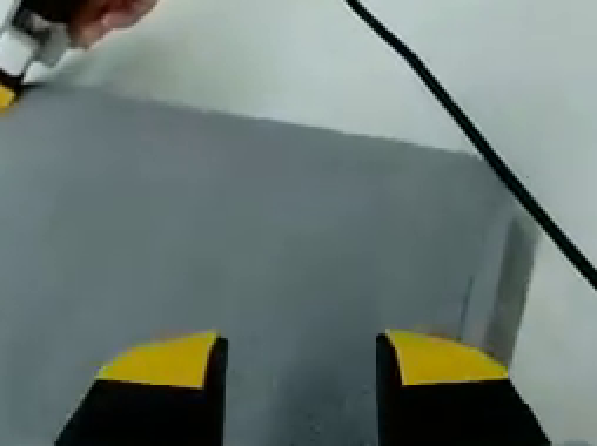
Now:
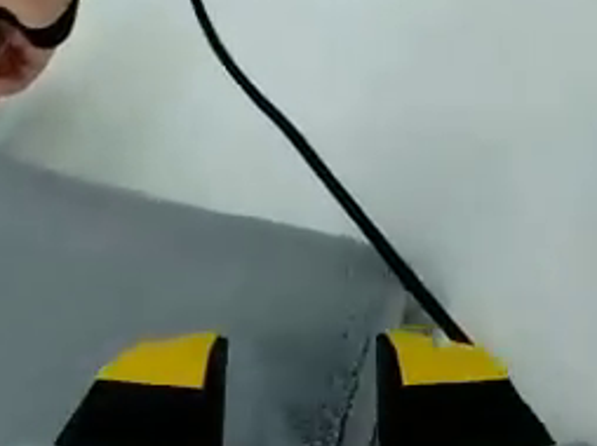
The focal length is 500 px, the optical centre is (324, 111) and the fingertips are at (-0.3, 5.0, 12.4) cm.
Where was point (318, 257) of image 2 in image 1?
[431, 175]
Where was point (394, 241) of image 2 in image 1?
[505, 160]
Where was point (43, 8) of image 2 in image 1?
out of view
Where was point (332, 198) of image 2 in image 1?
[449, 121]
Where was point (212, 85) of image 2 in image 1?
[315, 33]
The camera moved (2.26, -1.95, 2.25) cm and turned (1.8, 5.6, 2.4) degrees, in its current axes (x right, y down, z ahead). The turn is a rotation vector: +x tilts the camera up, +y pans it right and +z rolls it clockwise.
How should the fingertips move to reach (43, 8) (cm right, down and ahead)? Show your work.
Same point in image 1: out of view, so can't triangulate
Estimated depth ≈ 18.5 cm
Right of the camera ≈ -11.9 cm
Down from the camera ≈ -4.4 cm
From the fingertips = (right, down, depth) − fingertips = (-11.9, -4.4, 18.5) − (-0.3, 5.0, 12.4) = (-11.6, -9.4, 6.1) cm
Would the fingertips close on that exact spot? no
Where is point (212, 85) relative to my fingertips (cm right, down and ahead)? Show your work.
Same point in image 1: (315, 33)
Lens distortion: small
Corrected for the turn = (315, 33) rotated by (-1.8, -5.6, -2.4) degrees = (263, 50)
Parallax in x = 263 − 212 = 51 px
Pixels from centre = 263 − 324 = -61 px
Depth = (focal length × move right − pixels from centre × move ahead) ÷ parallax = (500 × 2.26 − (-61) × 2.25) ÷ 51 = (1130 − (-137.25)) ÷ 51 = 1267.25 ÷ 51 = 24.8 cm
Right of the camera = (x − centre x) × depth ÷ focal length = (212 − 324) × 24.8 ÷ 500 = -5.6 cm
Down from the camera = (y − centre y) × depth ÷ focal length = (85 − 111) × 24.8 ÷ 500 = -1.3 cm
From the fingertips = (right, down, depth) − fingertips = (-5.6, -1.3, 24.8) − (-0.3, 5.0, 12.4) = (-5.3, -6.3, 12.4) cm
Would the fingertips close on that exact spot? no
